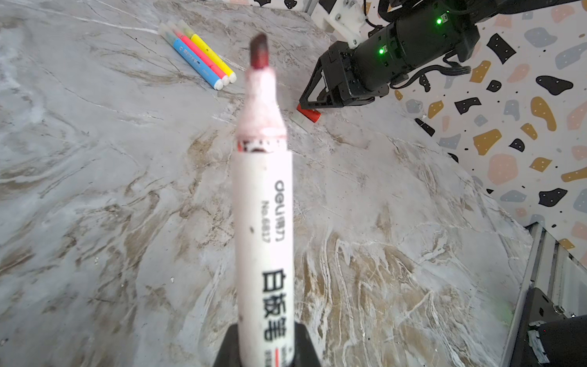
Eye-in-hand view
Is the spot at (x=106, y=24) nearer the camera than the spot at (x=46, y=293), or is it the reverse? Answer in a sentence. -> That's the spot at (x=46, y=293).
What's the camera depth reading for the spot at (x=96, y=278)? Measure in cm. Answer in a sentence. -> It's roughly 18.7cm from the lens.
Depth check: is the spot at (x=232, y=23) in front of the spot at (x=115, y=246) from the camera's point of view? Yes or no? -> no
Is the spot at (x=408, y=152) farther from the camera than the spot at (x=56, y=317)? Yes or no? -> yes
